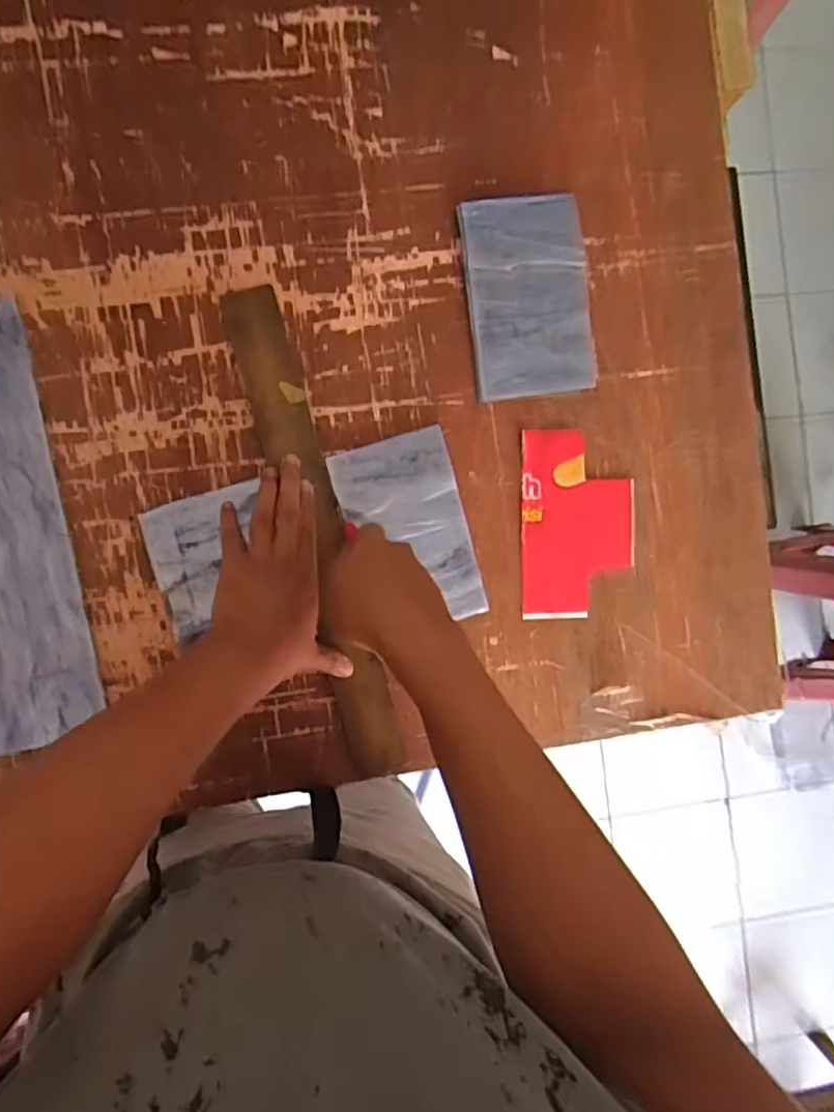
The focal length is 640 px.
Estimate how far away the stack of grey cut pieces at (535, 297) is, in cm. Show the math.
Opposite edges: (516, 196), (540, 397)
Actual span ≈ 17.7 cm
Span in pixels = √((540 - 516)² + (397 - 196)²) = 202 px
Depth = focal length · actual span / span in pixels = 640 · 17.7 / 202 = 56.1 cm
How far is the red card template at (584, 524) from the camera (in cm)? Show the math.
Opposite edges: (574, 428), (574, 618)
Actual span ≈ 17.3 cm
Span in pixels = 618 - 428 = 190 px
Depth = focal length · actual span / span in pixels = 640 · 17.3 / 190 = 58.3 cm
